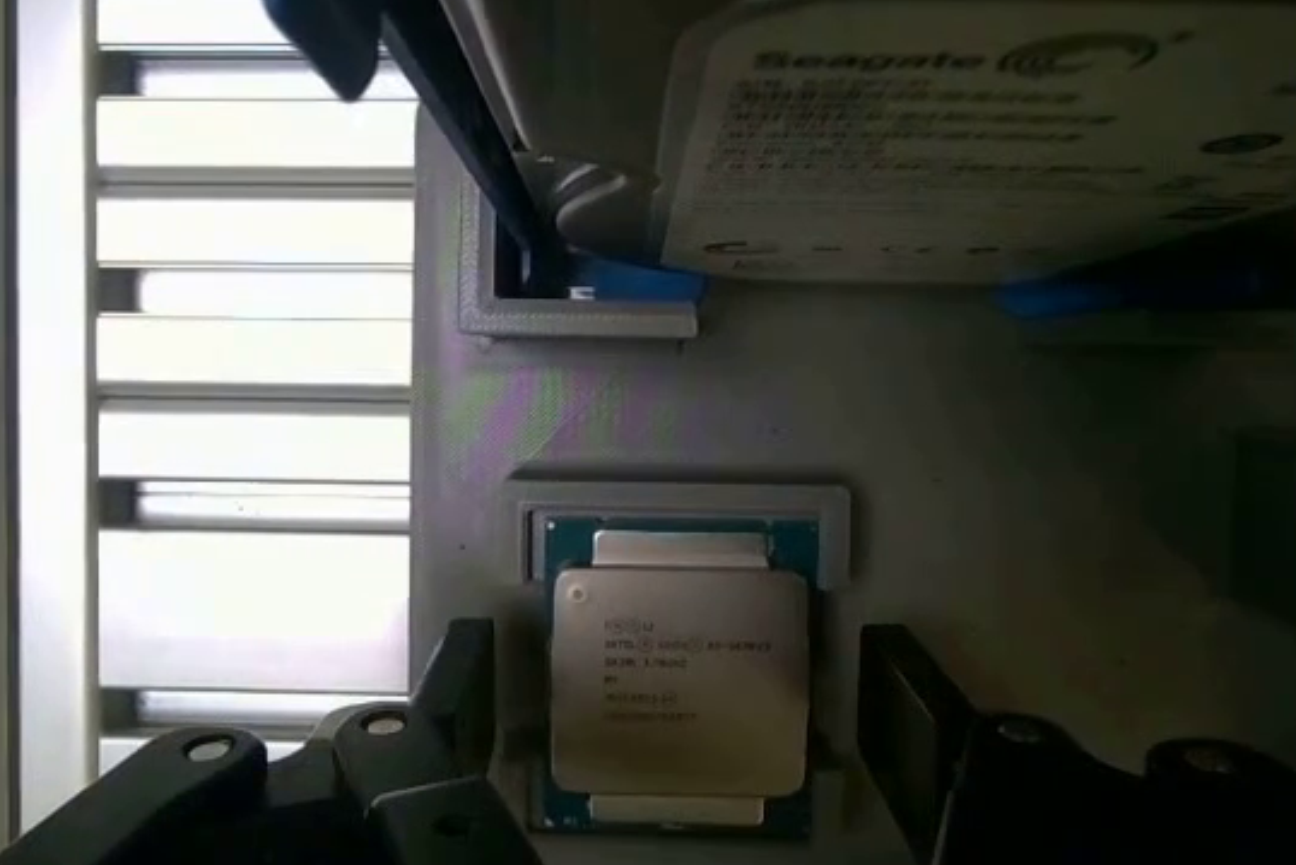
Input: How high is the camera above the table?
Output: 169 mm
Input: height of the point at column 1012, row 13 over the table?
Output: 121 mm
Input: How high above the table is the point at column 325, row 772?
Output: 73 mm
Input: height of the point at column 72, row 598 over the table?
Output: 0 mm
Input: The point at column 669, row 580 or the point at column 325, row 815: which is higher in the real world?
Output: the point at column 325, row 815
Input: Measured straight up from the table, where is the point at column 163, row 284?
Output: 0 mm
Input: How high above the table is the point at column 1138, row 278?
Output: 20 mm
